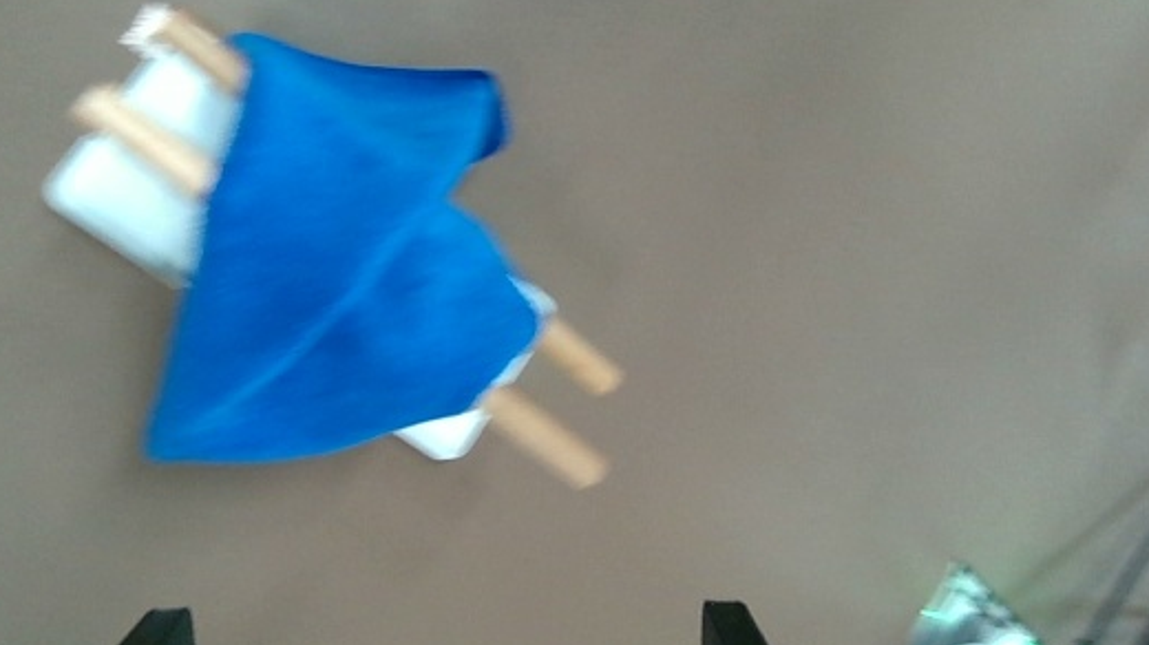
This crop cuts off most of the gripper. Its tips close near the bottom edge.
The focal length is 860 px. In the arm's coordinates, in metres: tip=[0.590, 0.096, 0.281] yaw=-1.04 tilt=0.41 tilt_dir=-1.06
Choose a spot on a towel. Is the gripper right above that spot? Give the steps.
Towel: at (334, 270)
Going straight down, the gripper lands at: (301, 429)
Offset right in the image ≈ 0.011 m
Offset up in the image ≈ 0.060 m
Image right, in the arm's axes = (cos(yaw), sin(yaw)) = (cos(-1.04), sin(-1.04)) = (0.506, -0.862)
Image up, in the arm's axes = (-sin(yaw), cos(yaw)) = (0.862, 0.506)
Move = offset right * image right + offset up * image up = 0.011 * (0.506, -0.862) + 0.060 * (0.862, 0.506) = (0.057, 0.021) m
New position = tip + move = (0.590, 0.096) + (0.057, 0.021) = (0.647, 0.117) m
Length of the move = sqrt(0.057^2 + 0.021^2) = 0.061 m
Lined up (within 0.02 m)? 0.061 >= 0.02, so no
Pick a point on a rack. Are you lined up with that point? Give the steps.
Rack: at (122, 195)
Going straight down, the gripper lands at: (301, 429)
Offset right in the image ≈ -0.057 m
Offset up in the image ≈ 0.090 m
Image right, in the arm's axes = (cos(yaw), sin(yaw)) = (cos(-1.04), sin(-1.04)) = (0.506, -0.862)
Image up, in the arm's axes = (-sin(yaw), cos(yaw)) = (0.862, 0.506)
Move = offset right * image right + offset up * image up = -0.057 * (0.506, -0.862) + 0.090 * (0.862, 0.506) = (0.049, 0.095) m
New position = tip + move = (0.590, 0.096) + (0.049, 0.095) = (0.639, 0.191) m
Length of the move = sqrt(0.049^2 + 0.095^2) = 0.107 m
Lined up (within 0.02 m)? 0.107 >= 0.02, so no
